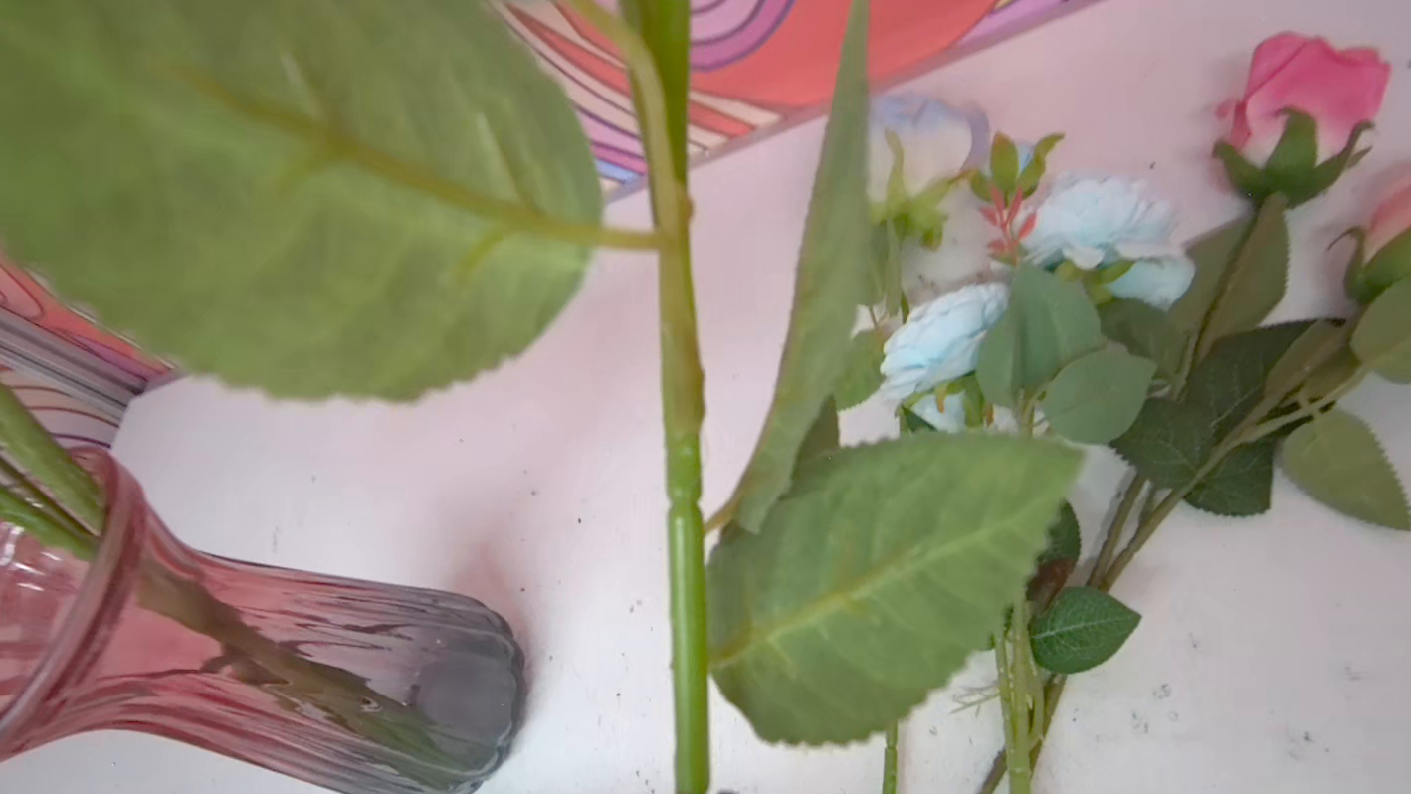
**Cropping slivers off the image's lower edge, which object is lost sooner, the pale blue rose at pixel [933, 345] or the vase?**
the vase

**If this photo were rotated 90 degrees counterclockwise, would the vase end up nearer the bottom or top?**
bottom

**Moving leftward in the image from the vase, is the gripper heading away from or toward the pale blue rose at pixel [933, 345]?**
away from

